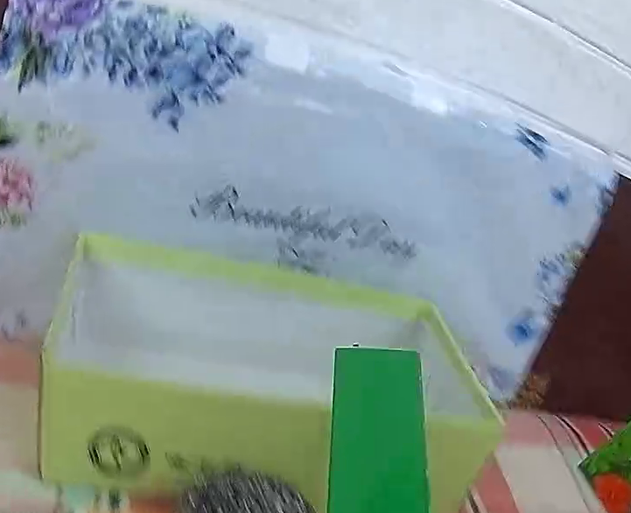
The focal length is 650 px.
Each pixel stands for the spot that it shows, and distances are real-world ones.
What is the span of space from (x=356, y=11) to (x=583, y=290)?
1.037 ft

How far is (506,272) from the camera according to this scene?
530 millimetres

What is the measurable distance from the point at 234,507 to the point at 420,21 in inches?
13.82

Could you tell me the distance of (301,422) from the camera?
349mm

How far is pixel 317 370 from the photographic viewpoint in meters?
0.522

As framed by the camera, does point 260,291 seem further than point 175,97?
Yes

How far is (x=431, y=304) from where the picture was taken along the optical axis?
1.710 feet

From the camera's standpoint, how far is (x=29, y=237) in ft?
1.436

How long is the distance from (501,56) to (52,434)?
40.7cm

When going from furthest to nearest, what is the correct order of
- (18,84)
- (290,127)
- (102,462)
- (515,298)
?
(515,298) > (290,127) > (18,84) > (102,462)

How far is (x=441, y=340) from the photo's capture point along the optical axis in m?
0.481

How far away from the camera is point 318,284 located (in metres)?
0.494

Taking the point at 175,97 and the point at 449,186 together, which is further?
the point at 449,186

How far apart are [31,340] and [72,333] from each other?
73 mm

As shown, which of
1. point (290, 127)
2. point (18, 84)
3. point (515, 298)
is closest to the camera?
point (18, 84)

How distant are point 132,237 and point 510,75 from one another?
0.308 m

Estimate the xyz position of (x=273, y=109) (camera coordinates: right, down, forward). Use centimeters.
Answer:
(-2.9, -10.1, 43.7)

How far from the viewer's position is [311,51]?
1.416ft

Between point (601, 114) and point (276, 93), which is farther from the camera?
point (601, 114)

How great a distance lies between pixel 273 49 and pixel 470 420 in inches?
10.73

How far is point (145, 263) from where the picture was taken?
46.4cm

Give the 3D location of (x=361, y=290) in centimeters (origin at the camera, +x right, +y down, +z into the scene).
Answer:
(3.5, 2.6, 50.3)

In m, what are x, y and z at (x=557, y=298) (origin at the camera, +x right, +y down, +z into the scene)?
(0.215, 0.033, 0.553)
